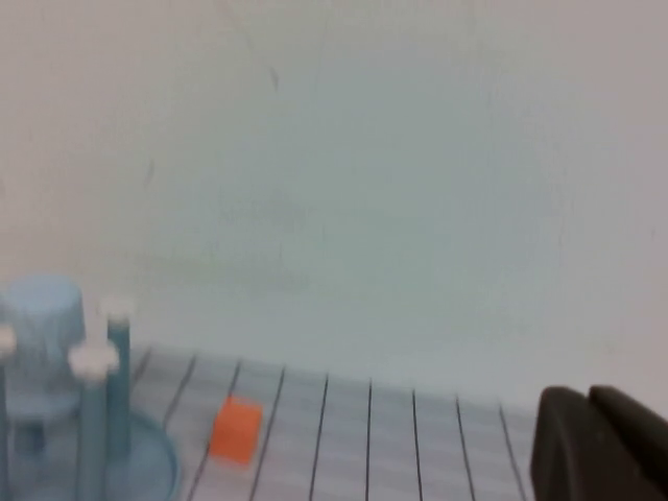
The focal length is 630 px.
Input: Quick one: depth of the orange cube at column 237, row 428? Give it in inches.
Output: 21.4 inches.
Input: Who's farther from the camera here, the stand at column 93, row 448 or pixel column 454, row 76?
Output: Pixel column 454, row 76.
Input: camera to pixel column 165, row 98 distance pls
Give it in inches.
Output: 22.8 inches.
